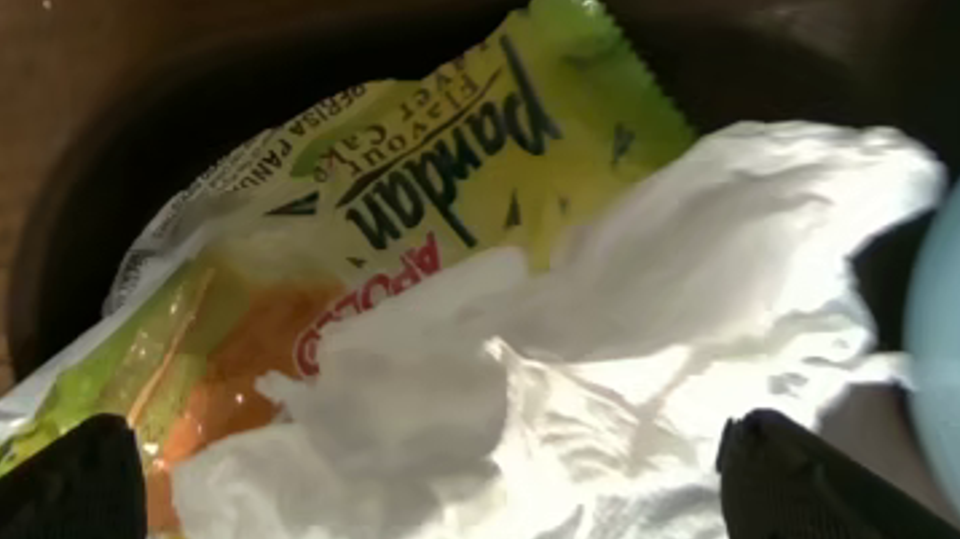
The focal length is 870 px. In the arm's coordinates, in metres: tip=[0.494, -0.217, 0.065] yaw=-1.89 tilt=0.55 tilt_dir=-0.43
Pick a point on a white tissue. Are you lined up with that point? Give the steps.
White tissue: pixel (478, 494)
Spot straight below the gripper: (405, 403)
Gap right in the image ≈ 0.010 m
Gap up in the image ≈ -0.012 m
Image right, in the arm's axes = (cos(yaw), sin(yaw)) = (cos(-1.89), sin(-1.89)) = (-0.314, -0.949)
Image up, in the arm's axes = (-sin(yaw), cos(yaw)) = (0.949, -0.314)
Move = gap right × image right + gap up × image up = 0.010 × (-0.314, -0.949) + (-0.012) × (0.949, -0.314) = (-0.015, -0.006) m
New position = tip + move = (0.494, -0.217) + (-0.015, -0.006) = (0.479, -0.223) m
Length of the move = √((-0.015)² + (-0.006)²) = 0.016 m
Lined up (within 0.02 m)? 0.016 < 0.02, so yes
